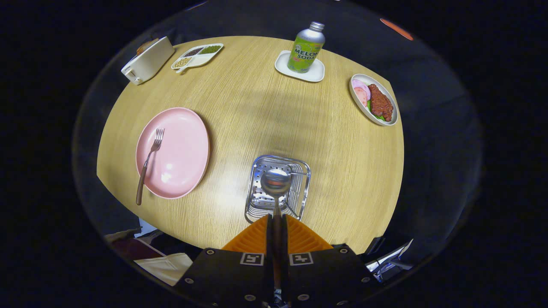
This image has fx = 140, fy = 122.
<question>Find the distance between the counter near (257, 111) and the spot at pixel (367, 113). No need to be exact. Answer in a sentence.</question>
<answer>distance from the counter near (257, 111) to the spot at pixel (367, 113) is roughly 11 inches</answer>
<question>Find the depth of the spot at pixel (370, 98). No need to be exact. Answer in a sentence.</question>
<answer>The camera is separated from the spot at pixel (370, 98) by 12 inches.</answer>
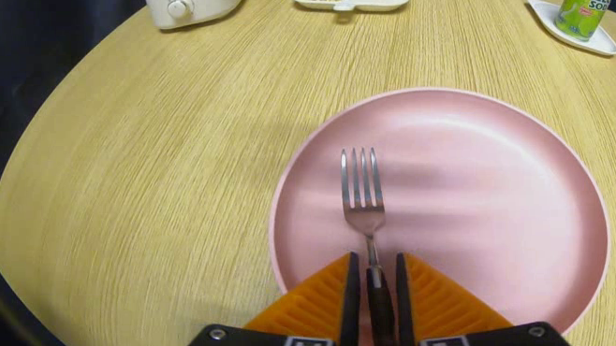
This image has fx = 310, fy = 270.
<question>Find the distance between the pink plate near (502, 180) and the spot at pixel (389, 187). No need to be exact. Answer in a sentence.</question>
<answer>distance from the pink plate near (502, 180) to the spot at pixel (389, 187) is roughly 3 inches</answer>
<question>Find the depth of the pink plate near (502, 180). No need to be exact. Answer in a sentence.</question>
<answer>The camera is separated from the pink plate near (502, 180) by 7 inches.</answer>
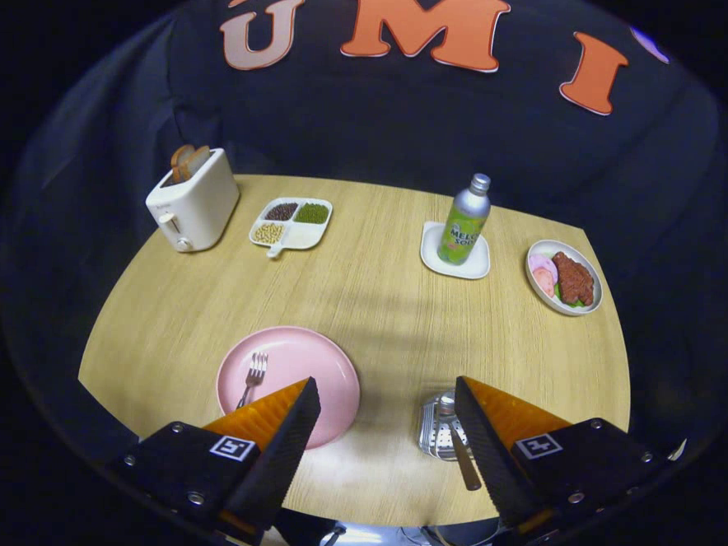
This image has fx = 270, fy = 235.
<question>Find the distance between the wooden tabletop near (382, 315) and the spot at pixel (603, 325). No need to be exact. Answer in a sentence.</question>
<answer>distance from the wooden tabletop near (382, 315) to the spot at pixel (603, 325) is roughly 18 inches</answer>
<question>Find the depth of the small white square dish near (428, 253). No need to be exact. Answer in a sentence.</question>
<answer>The camera is separated from the small white square dish near (428, 253) by 19 inches.</answer>
